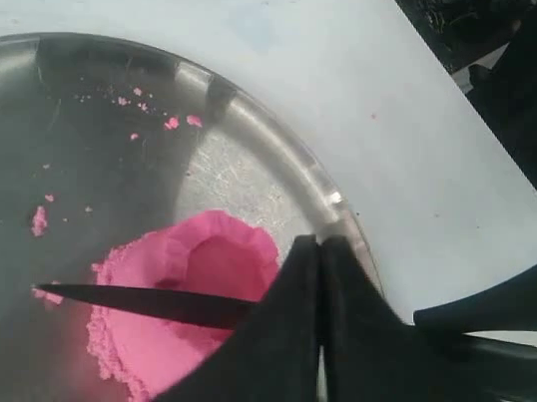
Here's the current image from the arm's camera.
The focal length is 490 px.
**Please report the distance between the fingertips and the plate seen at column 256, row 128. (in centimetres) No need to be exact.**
18 centimetres

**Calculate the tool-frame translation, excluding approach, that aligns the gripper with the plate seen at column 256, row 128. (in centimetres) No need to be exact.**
Left: 4 centimetres, down: 2 centimetres

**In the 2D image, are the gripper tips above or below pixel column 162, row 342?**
Above

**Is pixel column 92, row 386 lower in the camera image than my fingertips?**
Yes

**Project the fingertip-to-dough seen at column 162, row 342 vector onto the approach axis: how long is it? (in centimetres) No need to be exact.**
4 centimetres

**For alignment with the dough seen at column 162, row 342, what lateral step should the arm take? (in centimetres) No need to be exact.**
Left: 6 centimetres

